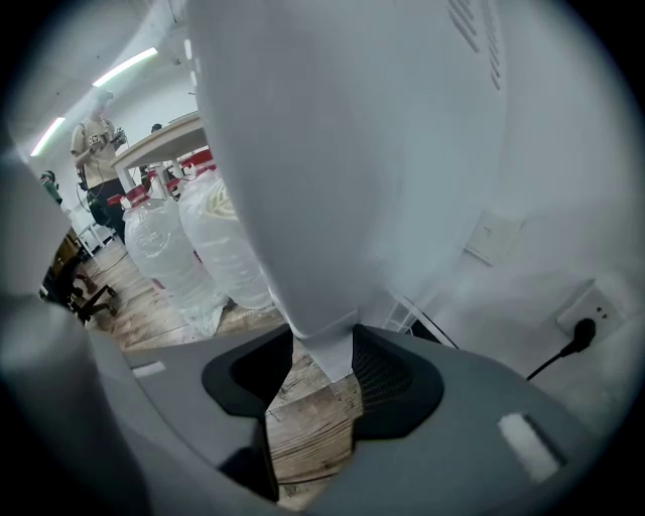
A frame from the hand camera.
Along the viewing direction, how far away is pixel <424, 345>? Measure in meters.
0.057 m
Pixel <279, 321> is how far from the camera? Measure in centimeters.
46.0 cm
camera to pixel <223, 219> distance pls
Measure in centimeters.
30.5 cm
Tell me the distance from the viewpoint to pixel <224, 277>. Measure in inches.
15.7 in
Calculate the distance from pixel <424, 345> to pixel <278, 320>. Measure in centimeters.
48.3 cm
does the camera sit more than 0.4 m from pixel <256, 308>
yes
